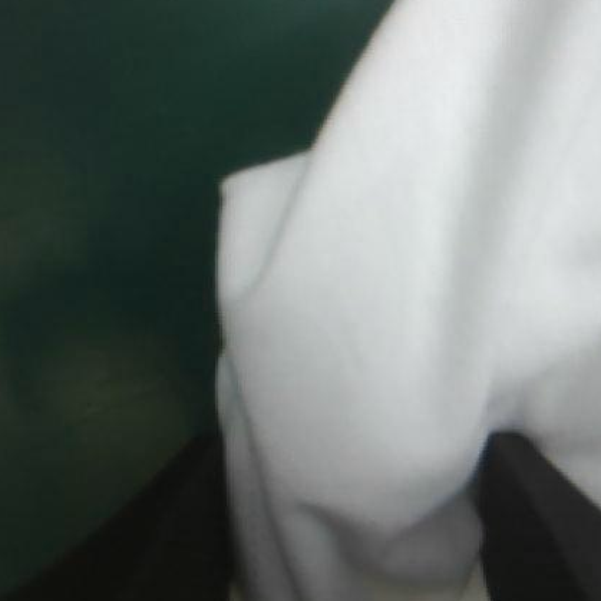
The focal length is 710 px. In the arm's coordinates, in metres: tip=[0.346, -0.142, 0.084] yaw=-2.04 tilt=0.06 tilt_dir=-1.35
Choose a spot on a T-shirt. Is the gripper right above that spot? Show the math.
T-shirt: pixel (550, 205)
Going straight down, the gripper lands at: (366, 484)
Gap right in the picture ≈ 0.029 m
Gap up in the picture ≈ 0.047 m
Picture right, in the arm's axes = (cos(yaw), sin(yaw)) = (cos(-2.04), sin(-2.04)) = (-0.452, -0.892)
Picture up, in the arm's axes = (-sin(yaw), cos(yaw)) = (0.892, -0.452)
Move = gap right · picture right + gap up · picture up = 0.029 · (-0.452, -0.892) + 0.047 · (0.892, -0.452) = (0.029, -0.047) m
Goal = tip + move = (0.346, -0.142) + (0.029, -0.047) = (0.375, -0.189) m
Distance to move = √(0.029² + (-0.047)²) = 0.055 m
Lined up (within 0.02 m)? 0.055 ≥ 0.02, so no
